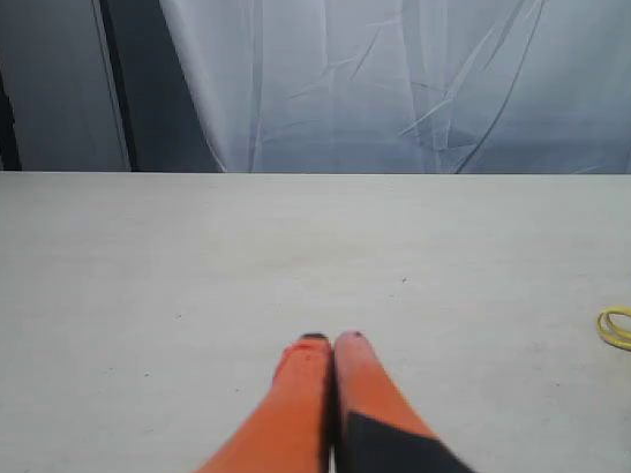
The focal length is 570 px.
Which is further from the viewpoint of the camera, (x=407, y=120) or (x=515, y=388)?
(x=407, y=120)

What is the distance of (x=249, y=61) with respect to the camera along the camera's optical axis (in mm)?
687

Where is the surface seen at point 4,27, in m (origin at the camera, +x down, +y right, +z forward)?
(-0.338, -0.502, 0.927)

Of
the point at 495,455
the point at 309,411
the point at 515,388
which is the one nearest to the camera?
the point at 309,411

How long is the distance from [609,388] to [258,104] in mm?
505

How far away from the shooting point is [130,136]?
102.1 cm

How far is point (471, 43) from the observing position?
0.679 metres

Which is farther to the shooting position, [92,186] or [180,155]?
[180,155]

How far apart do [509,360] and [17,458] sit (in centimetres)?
30.9

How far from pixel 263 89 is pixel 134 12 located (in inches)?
13.91

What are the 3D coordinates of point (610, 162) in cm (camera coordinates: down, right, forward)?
(-9.9, 39.1, 74.9)

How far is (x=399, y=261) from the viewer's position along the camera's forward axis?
50.5 cm

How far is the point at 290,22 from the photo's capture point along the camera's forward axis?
668 millimetres

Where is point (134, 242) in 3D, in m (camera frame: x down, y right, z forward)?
(0.006, -0.169, 0.535)

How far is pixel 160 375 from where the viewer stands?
1.252ft

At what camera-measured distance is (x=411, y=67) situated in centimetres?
69.6

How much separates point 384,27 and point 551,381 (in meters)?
0.461

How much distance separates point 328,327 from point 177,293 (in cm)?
12.9

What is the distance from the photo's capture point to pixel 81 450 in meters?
0.331

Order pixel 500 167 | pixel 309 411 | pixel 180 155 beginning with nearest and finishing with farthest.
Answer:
1. pixel 309 411
2. pixel 500 167
3. pixel 180 155

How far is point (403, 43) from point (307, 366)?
2.114 feet

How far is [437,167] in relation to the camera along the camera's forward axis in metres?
0.762

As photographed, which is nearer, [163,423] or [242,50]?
[163,423]
